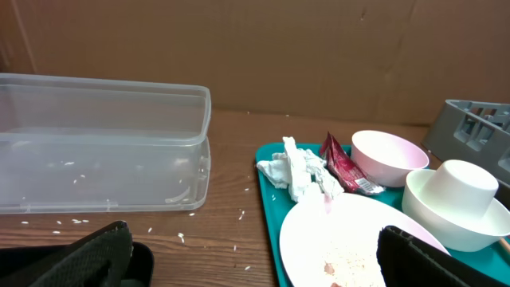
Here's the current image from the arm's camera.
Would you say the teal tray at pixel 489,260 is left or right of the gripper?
right
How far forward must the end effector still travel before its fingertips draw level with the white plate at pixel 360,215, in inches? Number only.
7.1
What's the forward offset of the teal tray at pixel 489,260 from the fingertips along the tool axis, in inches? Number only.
5.7
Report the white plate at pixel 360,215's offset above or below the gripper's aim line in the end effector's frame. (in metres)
0.151 down
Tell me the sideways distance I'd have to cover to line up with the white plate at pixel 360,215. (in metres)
0.132 to the right
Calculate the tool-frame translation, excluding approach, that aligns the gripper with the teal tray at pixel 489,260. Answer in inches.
11.0 to the right; 7.4 down
